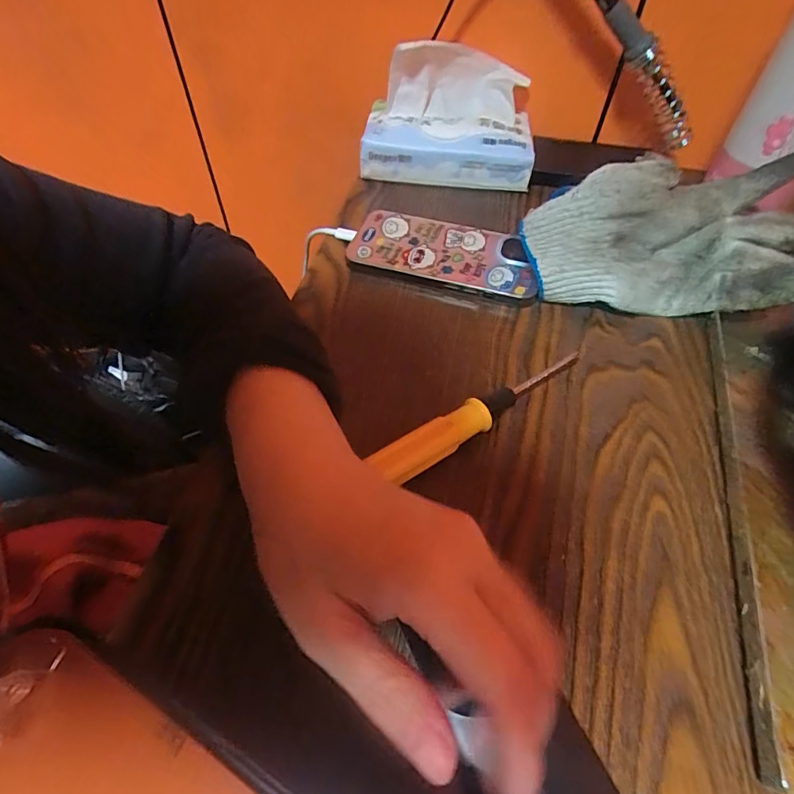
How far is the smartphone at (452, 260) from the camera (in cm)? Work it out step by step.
Opposite edges: (349, 242), (537, 280)
True size across the view ≈ 14.3 cm
Size in pixels = √((537 − 349)² + (280 − 242)²) = 192 px
Focal length ≈ 470 px
Distance = focal length × true size ÷ size in pixels = 470 × 14.3 ÷ 192 = 35.0 cm
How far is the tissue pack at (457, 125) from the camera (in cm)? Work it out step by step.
Opposite edges: (360, 143), (533, 143)
True size across the view ≈ 15.3 cm
Size in pixels = 533 − 360 = 173 px
Distance = focal length × true size ÷ size in pixels = 470 × 15.3 ÷ 173 = 41.6 cm
